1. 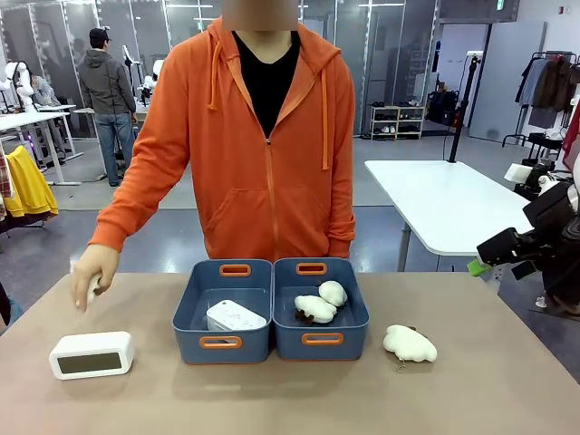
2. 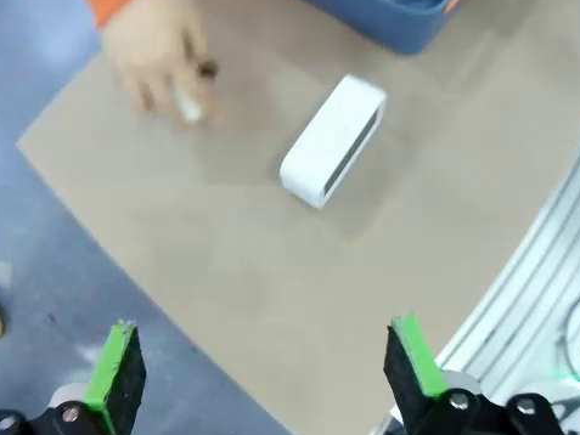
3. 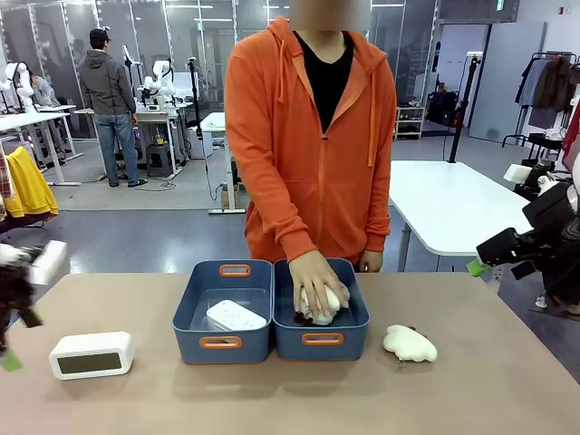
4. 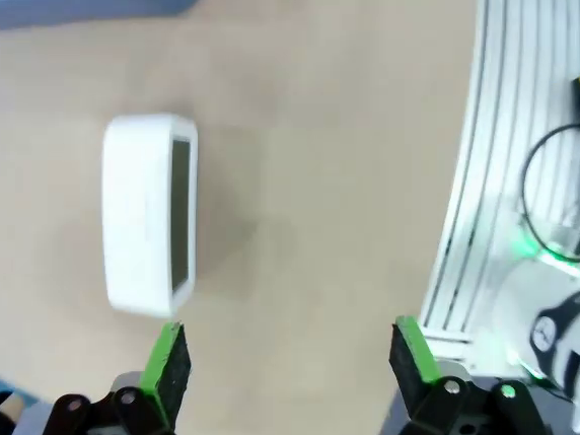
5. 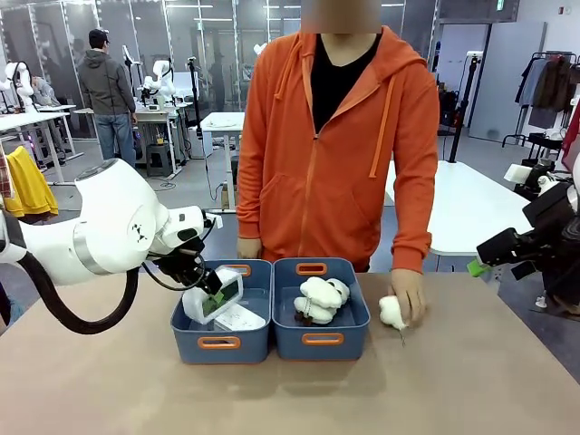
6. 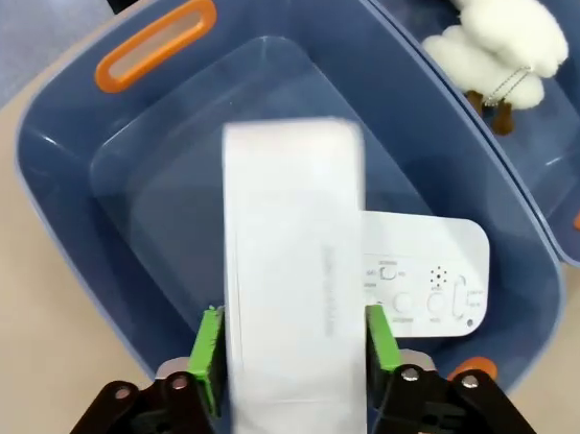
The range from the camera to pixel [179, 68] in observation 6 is 23.7 centimeters.
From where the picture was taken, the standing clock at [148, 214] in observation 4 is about 23.0 centimeters away.
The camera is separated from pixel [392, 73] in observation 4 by 27.7 centimeters.
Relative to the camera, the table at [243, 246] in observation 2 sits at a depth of 48.6 centimeters.
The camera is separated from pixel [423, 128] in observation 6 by 21.2 centimeters.
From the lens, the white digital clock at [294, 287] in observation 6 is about 12.1 centimeters away.
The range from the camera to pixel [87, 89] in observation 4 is 28.6 centimeters.
